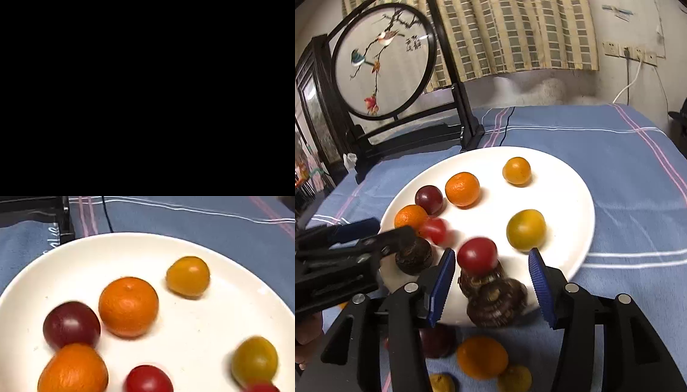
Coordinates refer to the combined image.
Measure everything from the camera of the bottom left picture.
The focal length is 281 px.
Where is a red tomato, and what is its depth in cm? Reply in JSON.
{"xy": [148, 387], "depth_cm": 15.9}
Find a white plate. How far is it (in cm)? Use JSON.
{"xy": [207, 326], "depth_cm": 23.8}
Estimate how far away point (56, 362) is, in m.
0.151
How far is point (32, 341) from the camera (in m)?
0.202
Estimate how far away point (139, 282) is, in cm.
20.4
